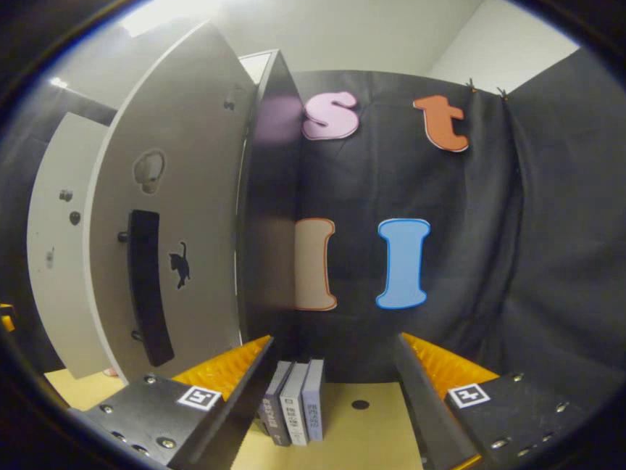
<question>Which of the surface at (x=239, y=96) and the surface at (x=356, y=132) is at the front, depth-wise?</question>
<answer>The surface at (x=239, y=96).</answer>
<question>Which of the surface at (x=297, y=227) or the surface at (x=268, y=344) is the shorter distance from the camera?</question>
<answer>The surface at (x=268, y=344).</answer>
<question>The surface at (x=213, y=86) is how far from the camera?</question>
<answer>Approximately 26.3 centimetres.</answer>
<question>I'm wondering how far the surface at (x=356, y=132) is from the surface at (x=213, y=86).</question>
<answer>Approximately 54.7 centimetres.</answer>
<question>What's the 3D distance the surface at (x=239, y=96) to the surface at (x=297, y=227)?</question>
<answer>Approximately 47.2 centimetres.</answer>
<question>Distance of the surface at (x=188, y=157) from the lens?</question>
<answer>Approximately 25.7 centimetres.</answer>
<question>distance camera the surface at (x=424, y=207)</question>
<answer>Approximately 67.1 centimetres.</answer>
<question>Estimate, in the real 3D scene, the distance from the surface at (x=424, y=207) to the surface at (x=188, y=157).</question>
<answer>Approximately 66.0 centimetres.</answer>
